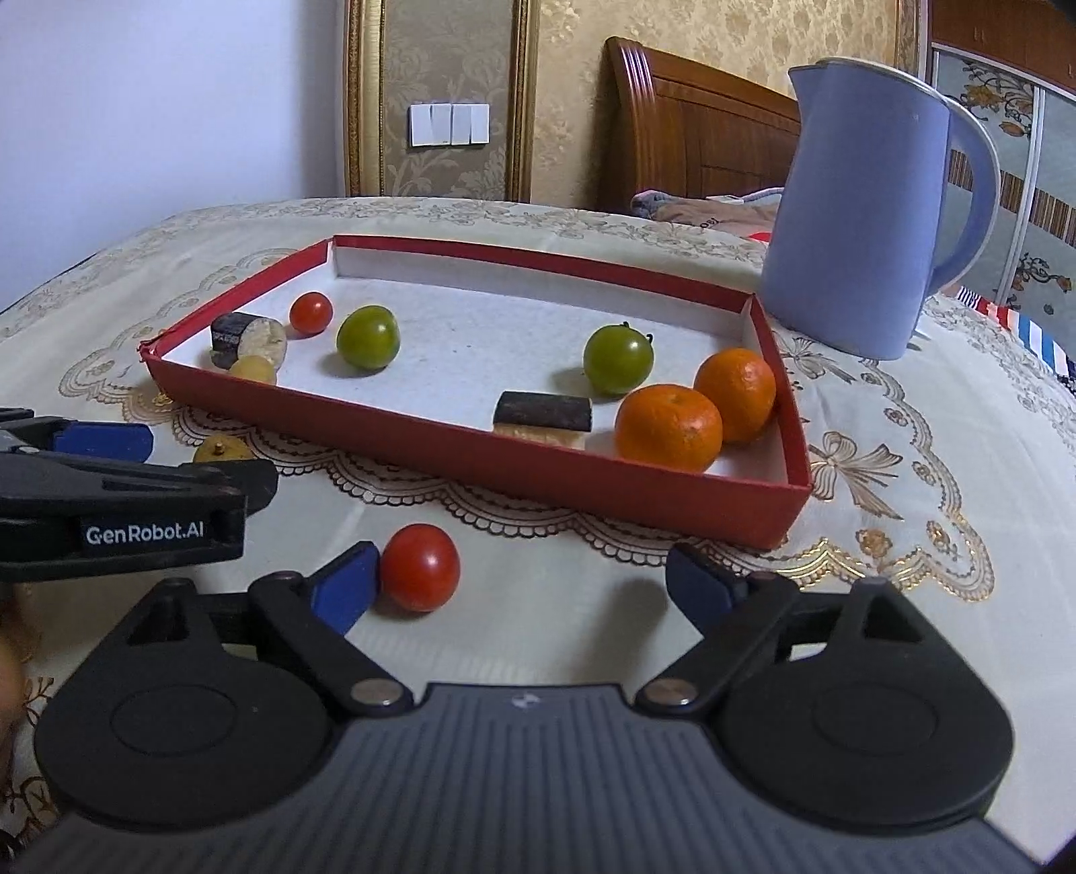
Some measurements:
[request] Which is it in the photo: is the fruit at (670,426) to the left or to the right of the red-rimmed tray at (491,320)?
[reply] right
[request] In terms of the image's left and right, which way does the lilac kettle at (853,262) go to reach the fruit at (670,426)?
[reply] left
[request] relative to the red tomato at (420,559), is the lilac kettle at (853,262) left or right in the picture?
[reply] right
